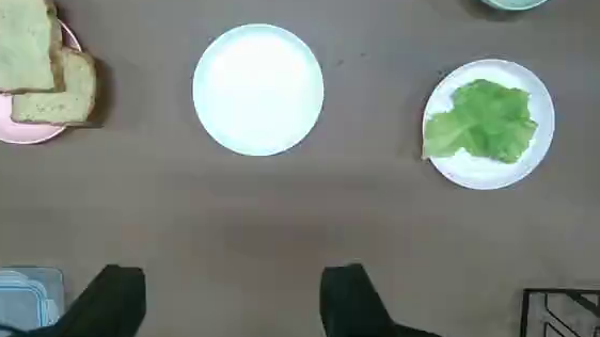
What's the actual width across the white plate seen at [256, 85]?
Approximately 185 mm.

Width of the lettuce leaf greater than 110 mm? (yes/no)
Yes.

